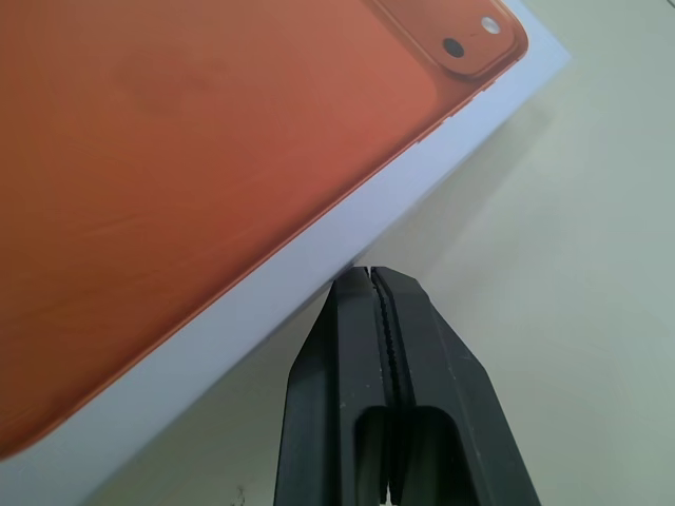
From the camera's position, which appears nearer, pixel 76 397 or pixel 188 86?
pixel 76 397

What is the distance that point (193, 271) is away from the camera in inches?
3.39

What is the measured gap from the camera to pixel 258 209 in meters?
0.094

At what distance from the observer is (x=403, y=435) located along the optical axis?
0.198 ft

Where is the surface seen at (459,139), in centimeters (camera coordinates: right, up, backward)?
(3.1, 2.8, -10.2)

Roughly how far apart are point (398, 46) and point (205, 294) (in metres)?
0.095

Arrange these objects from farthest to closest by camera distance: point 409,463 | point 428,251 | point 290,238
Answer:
point 428,251, point 290,238, point 409,463

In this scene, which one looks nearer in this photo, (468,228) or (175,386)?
(175,386)

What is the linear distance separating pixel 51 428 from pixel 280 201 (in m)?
0.060

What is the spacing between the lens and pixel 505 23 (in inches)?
4.97

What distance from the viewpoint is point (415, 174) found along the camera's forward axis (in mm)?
94

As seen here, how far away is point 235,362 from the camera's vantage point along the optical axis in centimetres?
7.3

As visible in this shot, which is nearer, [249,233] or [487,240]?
[249,233]

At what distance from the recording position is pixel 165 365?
70 millimetres

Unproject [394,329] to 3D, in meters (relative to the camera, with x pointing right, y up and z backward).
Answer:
(0.011, -0.013, -0.070)

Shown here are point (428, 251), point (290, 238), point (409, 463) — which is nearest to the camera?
point (409, 463)

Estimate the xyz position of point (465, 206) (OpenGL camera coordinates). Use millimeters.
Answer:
(42, 15, -132)

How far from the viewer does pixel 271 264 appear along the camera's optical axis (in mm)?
79

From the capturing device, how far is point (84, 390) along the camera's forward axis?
0.075 metres

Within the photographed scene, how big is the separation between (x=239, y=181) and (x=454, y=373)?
2.38 inches

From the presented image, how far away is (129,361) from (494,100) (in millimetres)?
107
